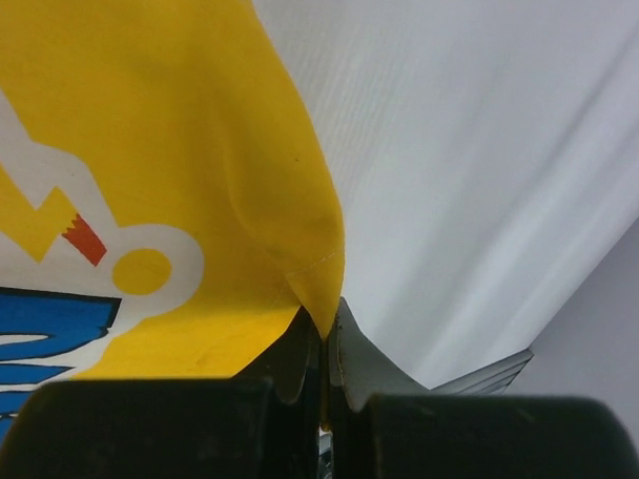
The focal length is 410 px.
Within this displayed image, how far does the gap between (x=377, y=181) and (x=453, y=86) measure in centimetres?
5.5

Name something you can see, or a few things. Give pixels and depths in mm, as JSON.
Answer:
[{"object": "yellow cloth", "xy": [136, 144], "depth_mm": 123}]

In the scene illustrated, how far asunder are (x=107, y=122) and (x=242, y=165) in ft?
0.139

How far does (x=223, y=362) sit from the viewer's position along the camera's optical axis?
0.173 metres

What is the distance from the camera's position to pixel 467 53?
17.8 cm

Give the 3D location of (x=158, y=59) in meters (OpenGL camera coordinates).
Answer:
(-0.045, 0.050, -0.113)

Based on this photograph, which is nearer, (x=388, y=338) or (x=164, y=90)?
(x=164, y=90)

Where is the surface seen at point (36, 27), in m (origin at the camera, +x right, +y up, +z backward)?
(-0.067, 0.050, -0.096)

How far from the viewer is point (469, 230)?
0.950 ft

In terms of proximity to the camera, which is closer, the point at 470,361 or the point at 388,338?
the point at 388,338

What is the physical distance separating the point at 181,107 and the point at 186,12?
0.026 metres

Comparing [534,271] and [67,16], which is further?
[534,271]

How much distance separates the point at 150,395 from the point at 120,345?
146 mm

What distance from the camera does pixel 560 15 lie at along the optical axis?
194 millimetres

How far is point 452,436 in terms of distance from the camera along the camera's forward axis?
0.099 ft

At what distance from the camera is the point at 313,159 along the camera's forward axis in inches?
6.01

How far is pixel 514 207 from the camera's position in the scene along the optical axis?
30.5 cm

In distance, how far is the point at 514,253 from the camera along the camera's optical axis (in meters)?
0.364
